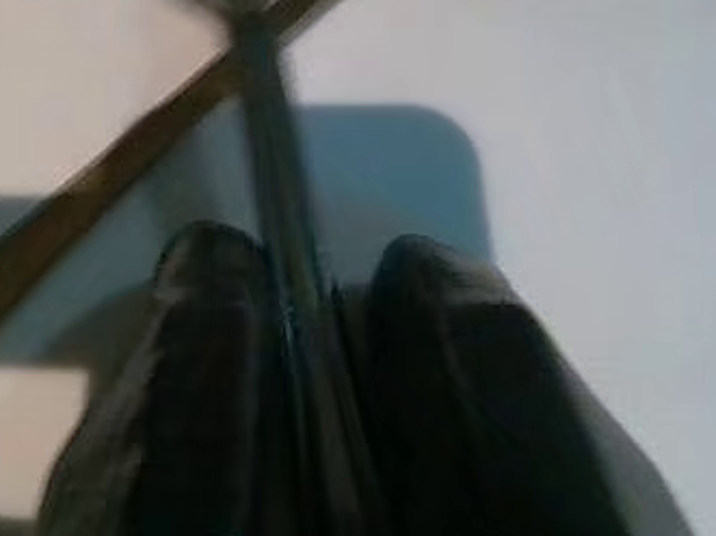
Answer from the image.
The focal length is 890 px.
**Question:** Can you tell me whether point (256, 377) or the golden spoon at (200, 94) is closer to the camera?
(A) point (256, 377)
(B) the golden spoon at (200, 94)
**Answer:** (A) point (256, 377)

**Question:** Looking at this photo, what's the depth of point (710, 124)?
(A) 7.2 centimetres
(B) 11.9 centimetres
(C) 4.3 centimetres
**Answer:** (B) 11.9 centimetres

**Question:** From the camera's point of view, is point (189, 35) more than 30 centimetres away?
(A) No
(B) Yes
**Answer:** (A) No

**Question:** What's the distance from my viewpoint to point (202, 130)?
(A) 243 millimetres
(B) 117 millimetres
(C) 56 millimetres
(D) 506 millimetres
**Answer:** (B) 117 millimetres

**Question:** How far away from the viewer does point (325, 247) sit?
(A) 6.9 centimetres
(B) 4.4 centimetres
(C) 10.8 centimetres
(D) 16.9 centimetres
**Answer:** (C) 10.8 centimetres

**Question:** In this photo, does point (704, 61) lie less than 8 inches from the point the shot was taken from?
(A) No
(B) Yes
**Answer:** (B) Yes

